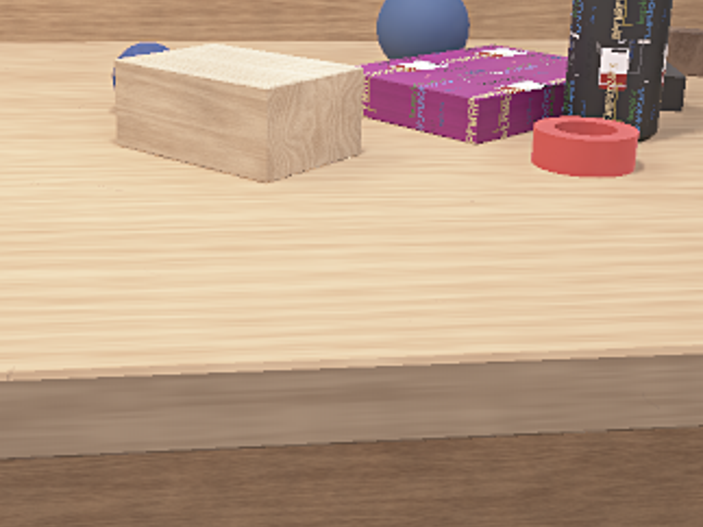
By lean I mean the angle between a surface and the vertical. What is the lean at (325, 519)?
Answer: 0°
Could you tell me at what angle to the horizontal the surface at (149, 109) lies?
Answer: 90°
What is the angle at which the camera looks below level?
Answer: 20°
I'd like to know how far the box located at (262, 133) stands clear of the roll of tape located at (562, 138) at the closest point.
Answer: 89 millimetres
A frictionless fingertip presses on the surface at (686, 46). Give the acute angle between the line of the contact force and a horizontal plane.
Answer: 0°
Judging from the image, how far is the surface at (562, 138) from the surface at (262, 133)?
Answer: 150 millimetres
